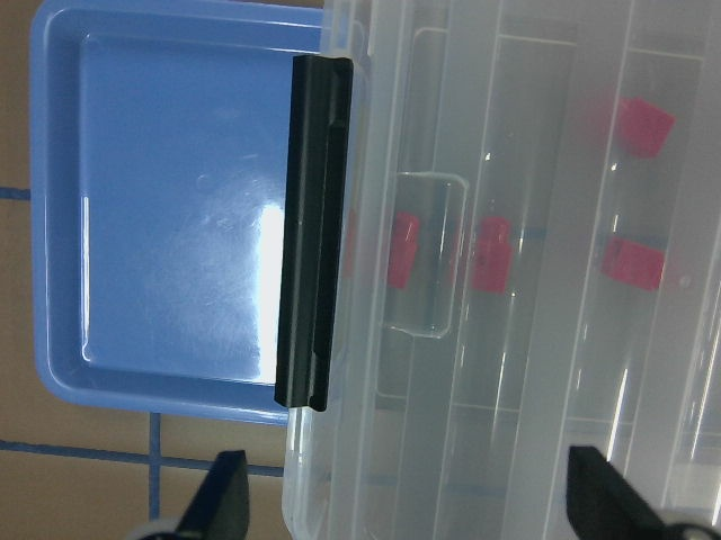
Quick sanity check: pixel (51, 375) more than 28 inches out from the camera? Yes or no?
no
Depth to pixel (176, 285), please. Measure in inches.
~17.6 inches
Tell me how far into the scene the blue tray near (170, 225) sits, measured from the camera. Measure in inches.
~17.2 inches
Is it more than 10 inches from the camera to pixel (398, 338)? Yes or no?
yes
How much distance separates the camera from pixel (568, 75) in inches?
~15.8 inches
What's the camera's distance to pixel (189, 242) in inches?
~17.3 inches
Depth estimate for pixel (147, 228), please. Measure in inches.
~17.3 inches
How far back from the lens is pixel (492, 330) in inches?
~17.3 inches
